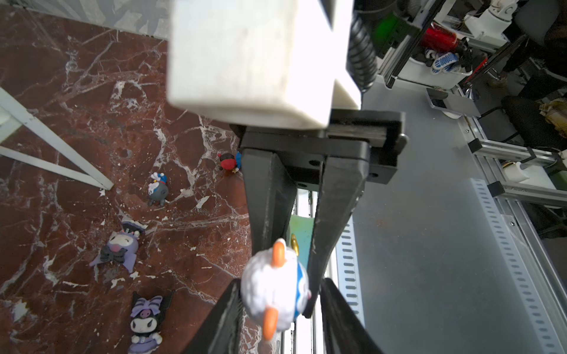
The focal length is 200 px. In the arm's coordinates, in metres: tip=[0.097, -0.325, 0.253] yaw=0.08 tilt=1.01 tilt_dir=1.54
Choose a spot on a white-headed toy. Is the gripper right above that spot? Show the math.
White-headed toy: at (274, 285)
Spot straight below the gripper: (280, 291)
Error right in the image ≈ -0.006 m
Error up in the image ≈ 0.000 m
Image right, in the arm's axes = (cos(yaw), sin(yaw)) = (cos(0.08), sin(0.08)) = (0.997, 0.080)
Image up, in the arm's axes = (-sin(yaw), cos(yaw)) = (-0.080, 0.997)
Move = error right * image right + error up * image up = -0.006 * (0.997, 0.080) + 0.000 * (-0.080, 0.997) = (-0.006, 0.000) m
New position = tip + move = (0.097, -0.325) + (-0.006, 0.000) = (0.091, -0.325) m
Distance to move = sqrt((-0.006)^2 + 0.000^2) = 0.006 m
Lined up (within 0.02 m)? 0.006 < 0.02, so yes
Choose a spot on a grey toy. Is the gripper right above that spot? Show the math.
Grey toy: at (158, 191)
Spot straight below the gripper: (280, 291)
Error right in the image ≈ -0.162 m
Error up in the image ≈ 0.140 m
Image right, in the arm's axes = (cos(yaw), sin(yaw)) = (cos(0.08), sin(0.08)) = (0.997, 0.080)
Image up, in the arm's axes = (-sin(yaw), cos(yaw)) = (-0.080, 0.997)
Move = error right * image right + error up * image up = -0.162 * (0.997, 0.080) + 0.140 * (-0.080, 0.997) = (-0.173, 0.127) m
New position = tip + move = (0.097, -0.325) + (-0.173, 0.127) = (-0.076, -0.198) m
Distance to move = sqrt((-0.173)^2 + 0.127^2) = 0.215 m
Lined up (within 0.02 m)? 0.215 >= 0.02, so no
